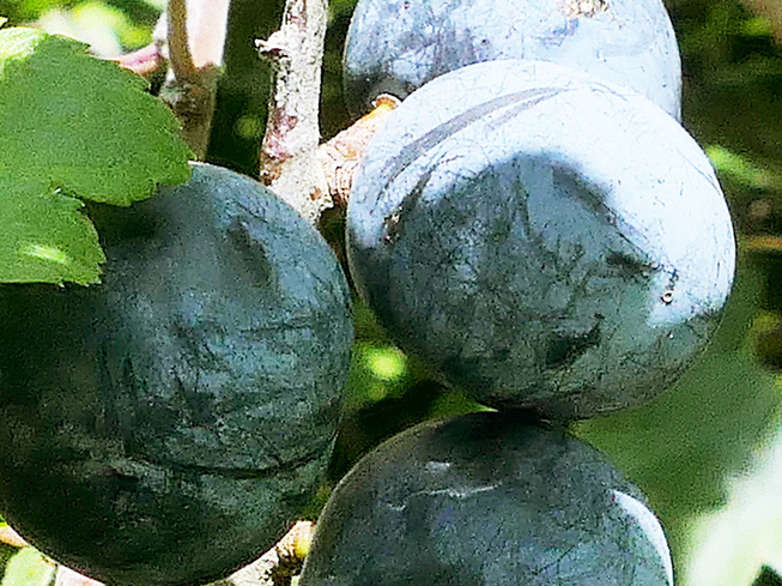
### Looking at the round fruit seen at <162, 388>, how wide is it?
About 0.6 in.

